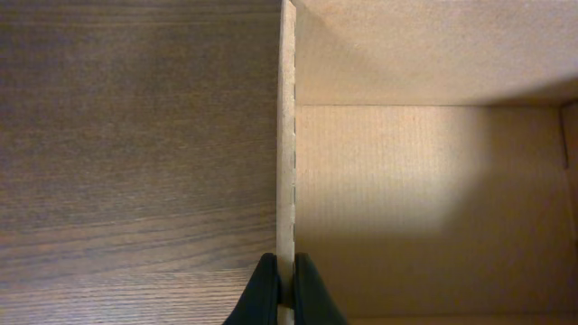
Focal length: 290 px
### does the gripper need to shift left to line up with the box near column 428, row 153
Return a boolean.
false

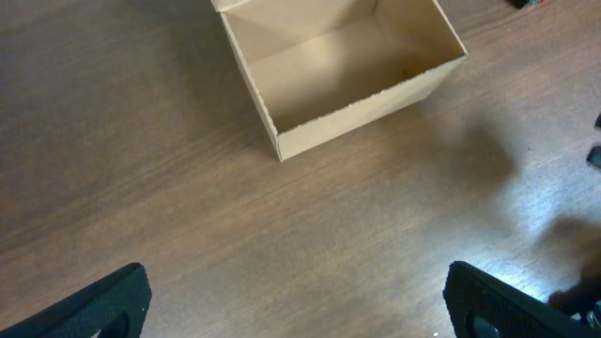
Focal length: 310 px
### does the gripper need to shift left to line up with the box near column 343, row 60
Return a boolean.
false

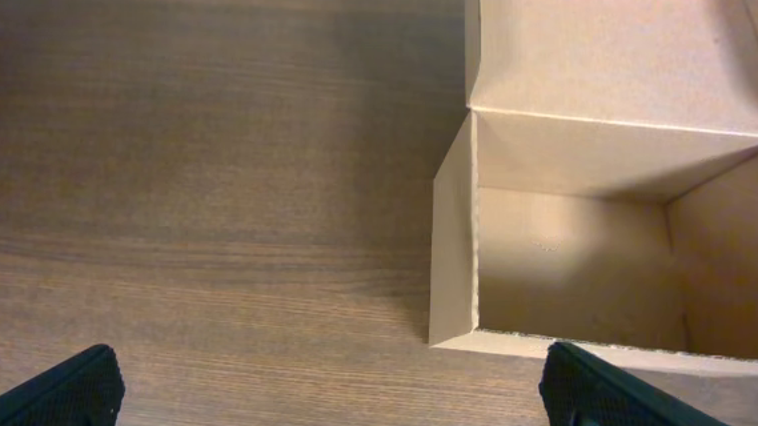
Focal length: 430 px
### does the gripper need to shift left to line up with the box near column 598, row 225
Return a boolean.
false

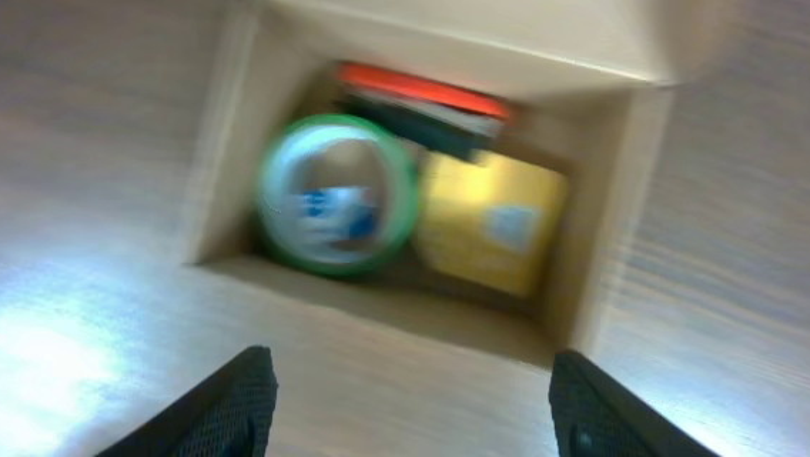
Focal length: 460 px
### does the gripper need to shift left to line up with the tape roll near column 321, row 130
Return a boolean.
true

